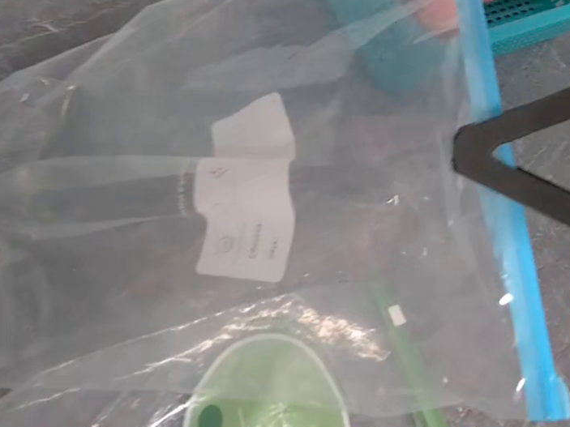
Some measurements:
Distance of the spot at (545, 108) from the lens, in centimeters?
Close to 18.1 cm.
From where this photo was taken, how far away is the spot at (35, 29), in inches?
17.0 in from the camera.
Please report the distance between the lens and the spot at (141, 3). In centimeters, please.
Around 46.7 cm.
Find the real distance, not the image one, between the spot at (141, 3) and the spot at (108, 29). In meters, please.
Approximately 0.040 m.
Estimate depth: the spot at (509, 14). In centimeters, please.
Close to 60.2 cm.
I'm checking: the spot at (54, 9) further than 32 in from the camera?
No.
